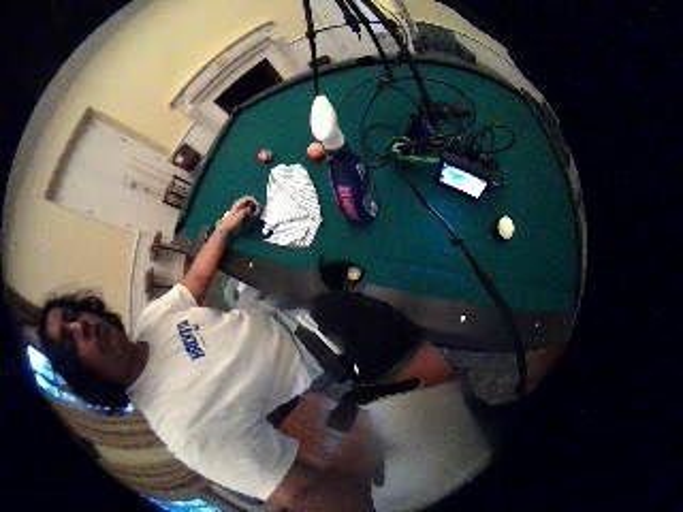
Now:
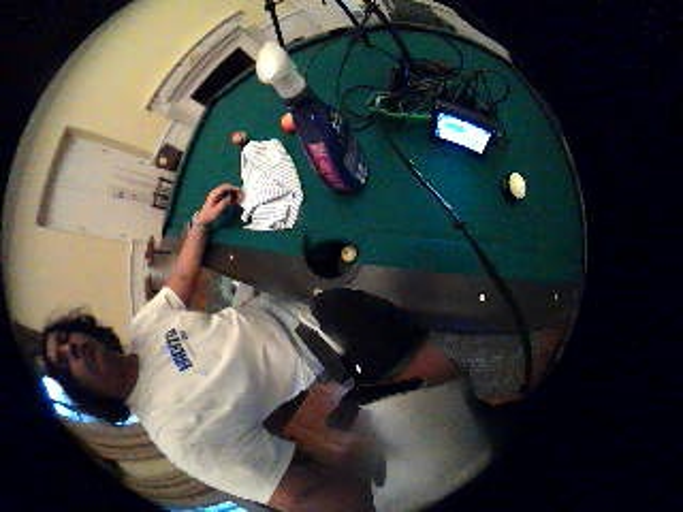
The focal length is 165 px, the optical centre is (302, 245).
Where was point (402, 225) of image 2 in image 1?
[402, 254]
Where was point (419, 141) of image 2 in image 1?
[426, 179]
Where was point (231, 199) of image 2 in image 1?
[250, 211]
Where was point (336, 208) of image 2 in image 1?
[349, 234]
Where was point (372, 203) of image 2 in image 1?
[379, 234]
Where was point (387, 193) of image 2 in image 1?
[393, 226]
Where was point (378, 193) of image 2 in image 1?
[385, 225]
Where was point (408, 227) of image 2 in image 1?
[407, 257]
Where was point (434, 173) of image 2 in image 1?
[434, 214]
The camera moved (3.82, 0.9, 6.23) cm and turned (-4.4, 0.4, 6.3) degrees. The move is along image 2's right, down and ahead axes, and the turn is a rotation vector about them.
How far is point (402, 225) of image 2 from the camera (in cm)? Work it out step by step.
Same point in image 1: (402, 254)
Lens distortion: too large to triangulate
Estimated depth ~ 27.7 cm
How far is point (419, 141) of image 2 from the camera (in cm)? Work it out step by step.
Same point in image 1: (426, 179)
Lens distortion: too large to triangulate
Estimated depth ~ 26.8 cm
